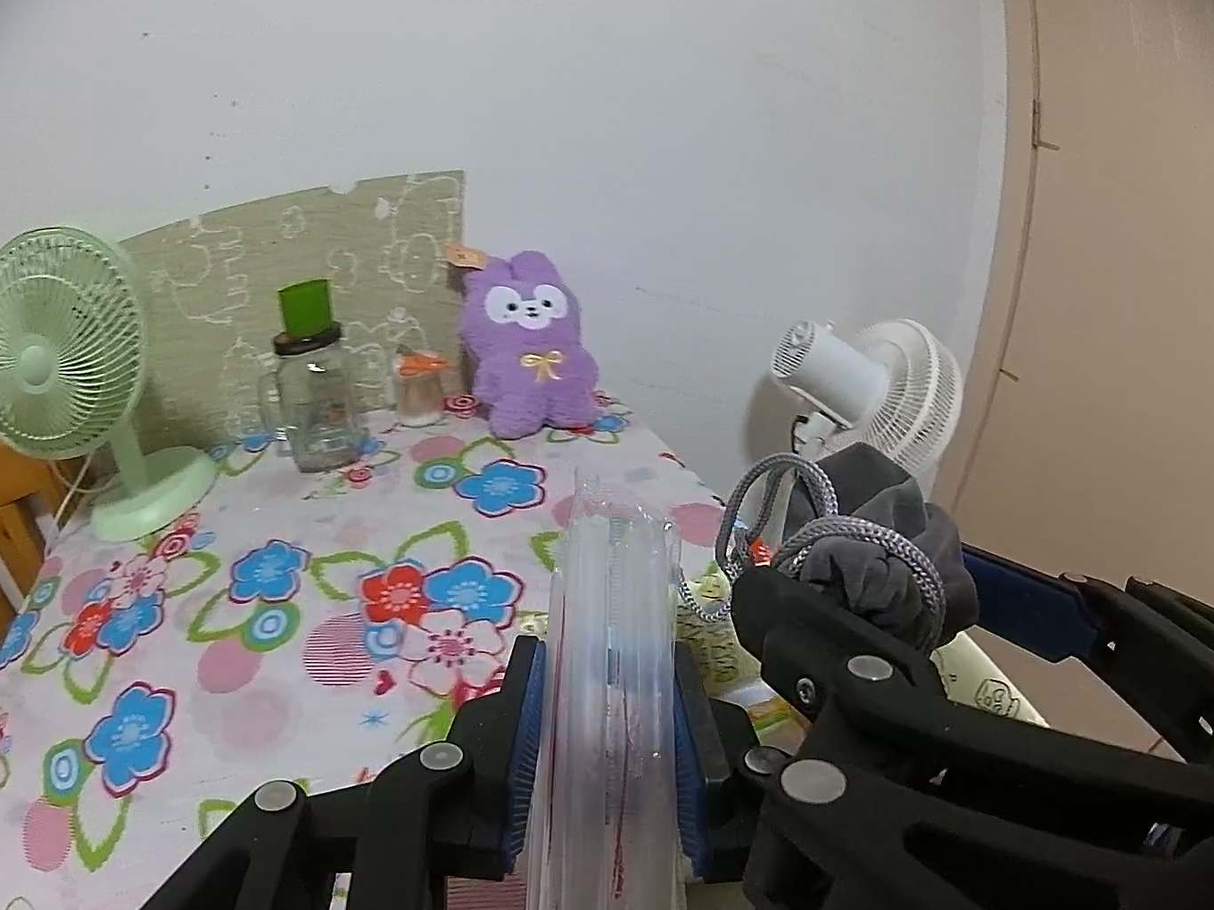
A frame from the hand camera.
the purple plush bunny width across ... 0.117 m
the white fan at (886, 389) distance from viewpoint ... 0.679 m
